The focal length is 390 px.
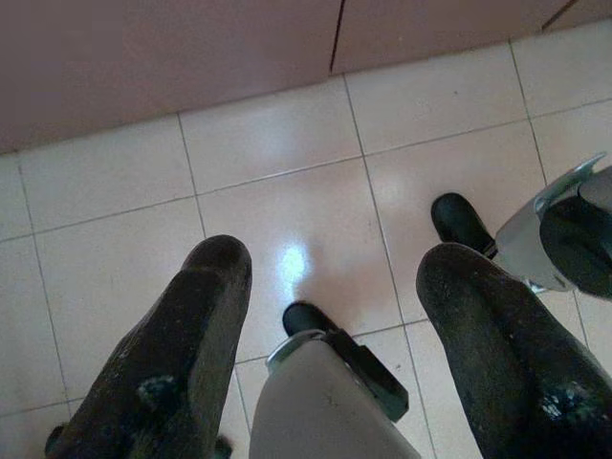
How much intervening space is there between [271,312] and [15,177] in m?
0.505

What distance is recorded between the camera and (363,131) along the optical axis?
2.152 feet

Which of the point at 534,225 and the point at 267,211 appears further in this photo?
the point at 267,211

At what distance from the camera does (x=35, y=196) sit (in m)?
0.671

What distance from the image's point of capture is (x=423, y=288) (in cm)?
10.3

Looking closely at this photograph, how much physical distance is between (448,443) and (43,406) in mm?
696

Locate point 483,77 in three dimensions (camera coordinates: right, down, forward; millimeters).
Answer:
(297, -250, 649)

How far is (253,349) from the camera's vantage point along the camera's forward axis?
0.656 metres

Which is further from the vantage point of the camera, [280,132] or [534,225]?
[280,132]

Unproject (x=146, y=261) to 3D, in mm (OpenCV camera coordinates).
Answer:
(-279, 62, 666)

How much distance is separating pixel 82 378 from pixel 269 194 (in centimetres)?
44.8

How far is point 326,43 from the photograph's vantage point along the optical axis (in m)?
0.521

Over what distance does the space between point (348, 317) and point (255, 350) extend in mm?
167

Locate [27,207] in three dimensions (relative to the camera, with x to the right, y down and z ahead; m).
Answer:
(-0.491, -0.032, 0.672)

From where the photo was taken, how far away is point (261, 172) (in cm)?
66.2

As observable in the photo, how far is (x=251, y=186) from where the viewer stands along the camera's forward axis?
0.663 metres

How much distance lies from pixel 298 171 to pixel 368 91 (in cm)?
18.0

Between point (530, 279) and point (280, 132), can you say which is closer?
point (530, 279)

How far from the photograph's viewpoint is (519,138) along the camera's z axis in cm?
64.6

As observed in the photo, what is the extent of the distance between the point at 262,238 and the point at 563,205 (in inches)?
18.24

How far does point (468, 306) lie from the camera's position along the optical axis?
0.261 ft
